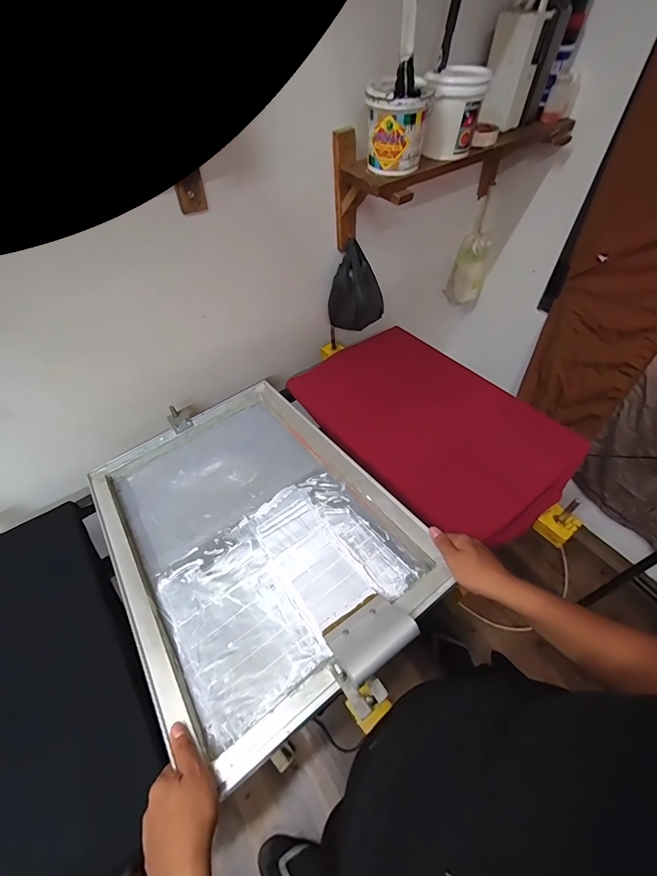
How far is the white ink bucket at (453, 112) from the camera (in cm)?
72.6
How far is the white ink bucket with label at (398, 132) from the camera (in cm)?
70.7
